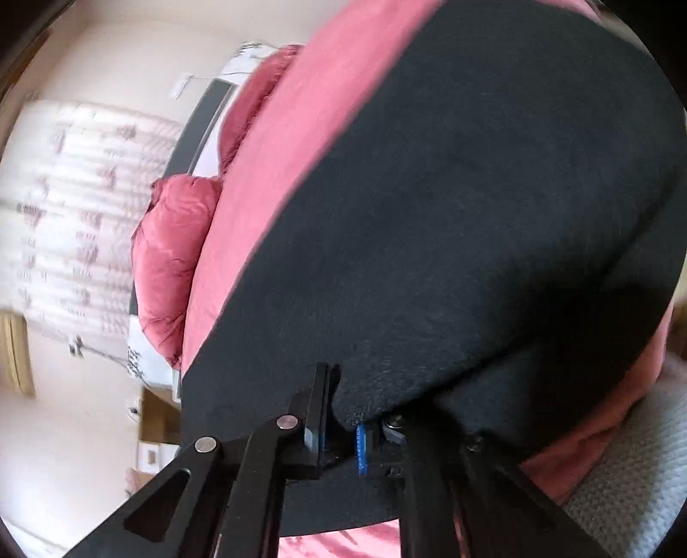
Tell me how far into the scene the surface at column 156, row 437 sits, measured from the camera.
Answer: Roughly 142.9 cm from the viewpoint.
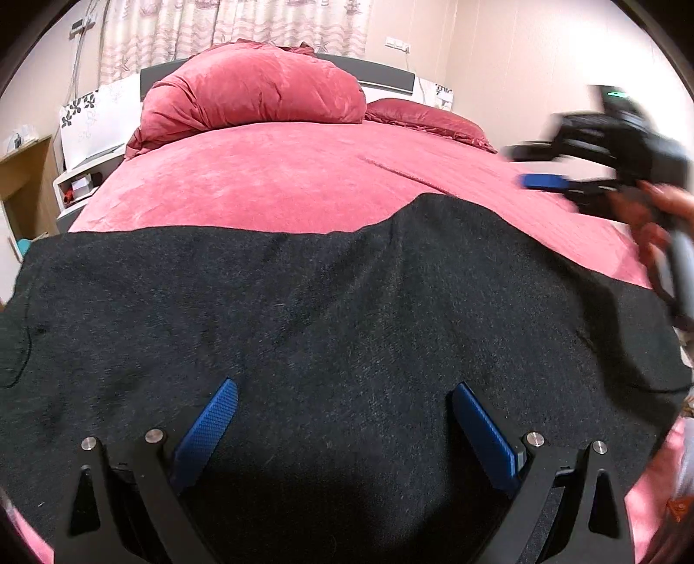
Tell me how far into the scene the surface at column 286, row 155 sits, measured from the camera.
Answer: Roughly 39.0 cm from the viewpoint.
